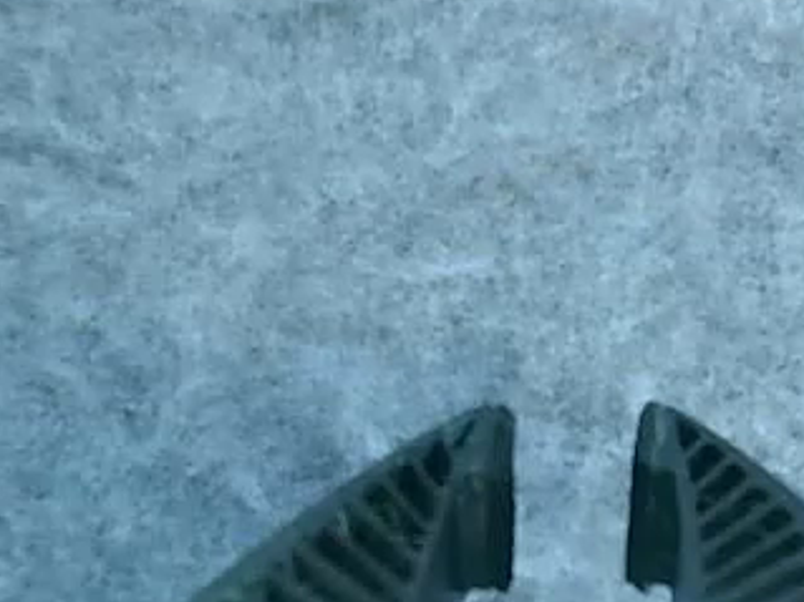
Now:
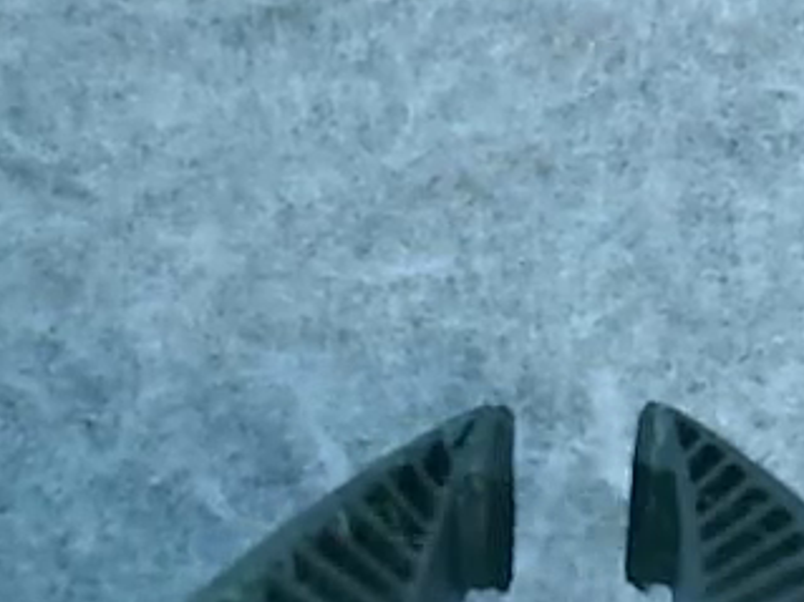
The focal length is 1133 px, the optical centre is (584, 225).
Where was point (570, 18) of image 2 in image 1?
[616, 23]
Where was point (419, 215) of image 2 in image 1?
[461, 215]
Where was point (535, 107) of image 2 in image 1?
[579, 110]
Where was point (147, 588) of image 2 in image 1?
[183, 578]
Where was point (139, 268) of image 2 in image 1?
[181, 259]
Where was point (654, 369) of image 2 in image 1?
[691, 375]
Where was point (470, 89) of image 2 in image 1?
[514, 90]
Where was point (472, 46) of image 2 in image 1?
[516, 47]
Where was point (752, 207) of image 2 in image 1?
[793, 217]
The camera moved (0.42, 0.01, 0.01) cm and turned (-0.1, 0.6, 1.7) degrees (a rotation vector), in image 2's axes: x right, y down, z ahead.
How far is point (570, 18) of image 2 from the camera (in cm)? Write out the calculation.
Same point in image 1: (616, 23)
Lens distortion: small
Corrected for the turn = (616, 23) rotated by (0.1, -0.6, -1.7) degrees = (598, 20)
Parallax in x = 598 − 570 = 28 px
Pixels from centre = 598 − 584 = 14 px
Depth = (focal length × move right − pixels from centre × move ahead) ÷ parallax = (1133 × 0.42 − 14 × 0.01) ÷ 28 = (475.86 − 0.14) ÷ 28 = 475.72 ÷ 28 = 17.0 cm
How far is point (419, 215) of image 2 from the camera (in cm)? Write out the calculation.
Same point in image 1: (461, 215)
Lens distortion: small
Corrected for the turn = (461, 215) rotated by (0.1, -0.6, -1.7) degrees = (449, 217)
Parallax in x = 449 − 419 = 30 px
Pixels from centre = 449 − 584 = -135 px
Depth = (focal length × move right − pixels from centre × move ahead) ÷ parallax = (1133 × 0.42 − (-135) × 0.01) ÷ 30 = (475.86 − (-1.35)) ÷ 30 = 477.21 ÷ 30 = 15.9 cm
